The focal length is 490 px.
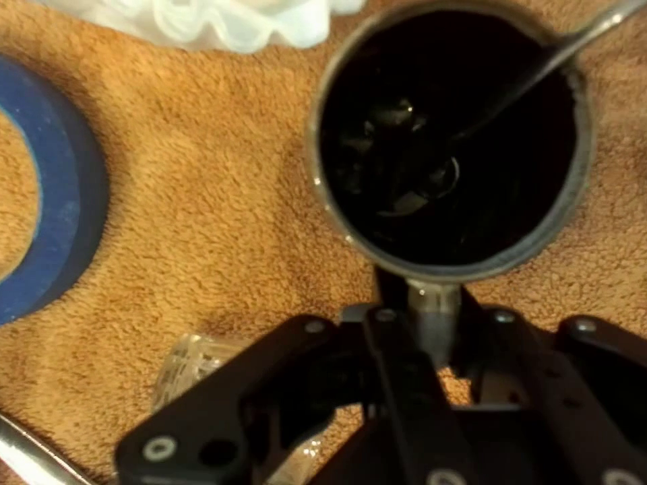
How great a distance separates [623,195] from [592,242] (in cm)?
2.5

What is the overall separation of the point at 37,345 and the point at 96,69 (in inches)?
4.53

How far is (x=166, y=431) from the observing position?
8.7 centimetres

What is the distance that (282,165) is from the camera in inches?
8.10

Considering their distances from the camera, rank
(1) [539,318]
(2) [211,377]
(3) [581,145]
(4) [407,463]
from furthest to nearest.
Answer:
(1) [539,318] > (3) [581,145] > (2) [211,377] > (4) [407,463]

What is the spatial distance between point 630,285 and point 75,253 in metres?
0.234

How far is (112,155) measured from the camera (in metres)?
0.199

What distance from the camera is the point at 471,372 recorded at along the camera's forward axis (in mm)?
136

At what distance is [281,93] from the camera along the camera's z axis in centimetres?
20.3

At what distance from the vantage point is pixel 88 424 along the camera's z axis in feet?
0.670

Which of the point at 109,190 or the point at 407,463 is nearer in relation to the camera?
the point at 407,463

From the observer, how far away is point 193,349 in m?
0.197

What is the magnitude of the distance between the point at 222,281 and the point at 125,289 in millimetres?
39

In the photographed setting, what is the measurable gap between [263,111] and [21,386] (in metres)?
0.151

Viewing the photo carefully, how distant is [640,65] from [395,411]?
0.210 m

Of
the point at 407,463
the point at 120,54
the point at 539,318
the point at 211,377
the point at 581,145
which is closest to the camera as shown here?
the point at 407,463

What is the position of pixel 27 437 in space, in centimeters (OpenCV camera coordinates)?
(-12.1, 8.0, 20.2)

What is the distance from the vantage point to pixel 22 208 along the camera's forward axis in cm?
19.7

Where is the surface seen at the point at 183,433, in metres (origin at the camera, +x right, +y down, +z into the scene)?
(-0.025, 0.033, 0.086)

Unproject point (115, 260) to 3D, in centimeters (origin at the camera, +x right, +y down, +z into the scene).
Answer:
(-8.5, 0.7, 20.1)

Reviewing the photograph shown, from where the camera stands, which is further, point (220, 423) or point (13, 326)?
point (13, 326)

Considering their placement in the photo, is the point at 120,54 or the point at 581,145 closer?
the point at 581,145

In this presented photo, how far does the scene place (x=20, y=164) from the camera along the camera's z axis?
0.196m
